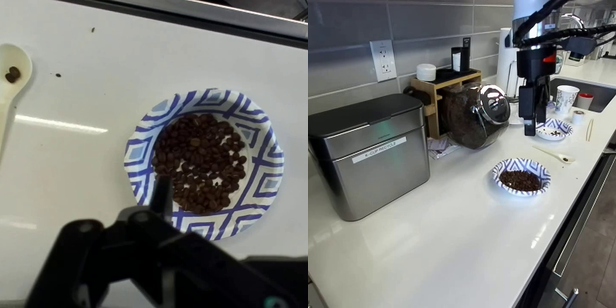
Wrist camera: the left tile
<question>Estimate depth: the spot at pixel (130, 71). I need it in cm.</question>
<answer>Its depth is about 31.9 cm.</answer>
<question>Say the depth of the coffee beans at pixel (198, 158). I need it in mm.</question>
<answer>Around 319 mm.</answer>
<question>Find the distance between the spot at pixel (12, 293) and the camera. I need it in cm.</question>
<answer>Its depth is about 36.2 cm.</answer>
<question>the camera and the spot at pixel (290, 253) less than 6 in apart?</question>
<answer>no</answer>
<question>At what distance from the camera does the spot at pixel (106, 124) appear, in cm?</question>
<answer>About 32.8 cm from the camera.</answer>
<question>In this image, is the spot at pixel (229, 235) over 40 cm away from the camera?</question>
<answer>no</answer>
